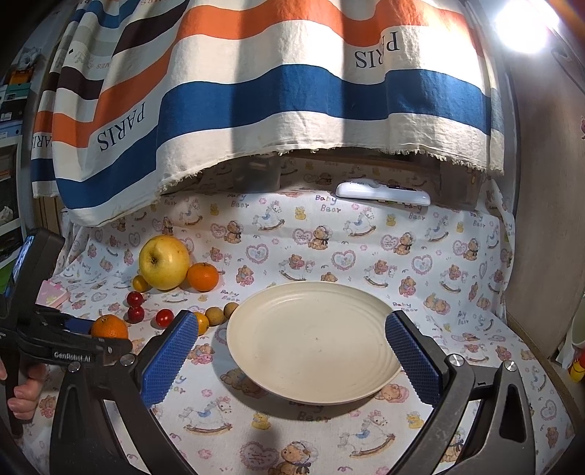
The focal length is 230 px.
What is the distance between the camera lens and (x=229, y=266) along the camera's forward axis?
14.05 inches

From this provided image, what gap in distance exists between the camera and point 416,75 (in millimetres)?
184

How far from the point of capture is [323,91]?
228 millimetres

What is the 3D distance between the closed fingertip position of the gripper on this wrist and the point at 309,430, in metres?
0.11

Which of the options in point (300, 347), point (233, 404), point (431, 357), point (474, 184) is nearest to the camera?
point (431, 357)

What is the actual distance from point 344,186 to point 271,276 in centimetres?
17.5

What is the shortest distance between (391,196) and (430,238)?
98 millimetres

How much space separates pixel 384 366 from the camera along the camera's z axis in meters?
0.19

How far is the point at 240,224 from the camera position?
1.087 feet

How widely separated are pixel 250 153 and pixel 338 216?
0.484ft

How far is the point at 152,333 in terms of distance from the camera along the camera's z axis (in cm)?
22.6

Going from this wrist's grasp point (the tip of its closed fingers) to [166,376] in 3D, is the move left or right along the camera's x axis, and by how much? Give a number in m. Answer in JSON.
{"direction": "left", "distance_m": 0.051}

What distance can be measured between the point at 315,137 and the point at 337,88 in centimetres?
10.0

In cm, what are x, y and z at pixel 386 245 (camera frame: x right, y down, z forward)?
(14.1, -0.1, 31.7)

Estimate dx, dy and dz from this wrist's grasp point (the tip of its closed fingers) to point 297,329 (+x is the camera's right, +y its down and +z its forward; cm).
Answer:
(0.5, 6.0, 12.1)

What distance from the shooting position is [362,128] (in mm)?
308

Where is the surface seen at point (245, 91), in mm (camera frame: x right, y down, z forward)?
(-61, -204, 240)

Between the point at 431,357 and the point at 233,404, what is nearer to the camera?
the point at 431,357

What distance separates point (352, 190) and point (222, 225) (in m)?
0.20

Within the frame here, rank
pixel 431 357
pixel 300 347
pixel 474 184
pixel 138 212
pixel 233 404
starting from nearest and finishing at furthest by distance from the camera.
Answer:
pixel 431 357
pixel 233 404
pixel 300 347
pixel 474 184
pixel 138 212

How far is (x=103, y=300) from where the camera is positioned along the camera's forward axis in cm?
26.7

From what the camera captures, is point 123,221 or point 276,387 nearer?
point 276,387

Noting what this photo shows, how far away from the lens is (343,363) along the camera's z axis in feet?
0.66

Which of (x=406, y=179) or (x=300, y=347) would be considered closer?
(x=300, y=347)

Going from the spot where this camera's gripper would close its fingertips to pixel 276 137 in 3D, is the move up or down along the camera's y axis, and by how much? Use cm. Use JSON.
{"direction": "up", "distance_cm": 16.2}

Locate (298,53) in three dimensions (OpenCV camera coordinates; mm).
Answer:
(7, -232, 195)

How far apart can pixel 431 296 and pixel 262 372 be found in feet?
0.94
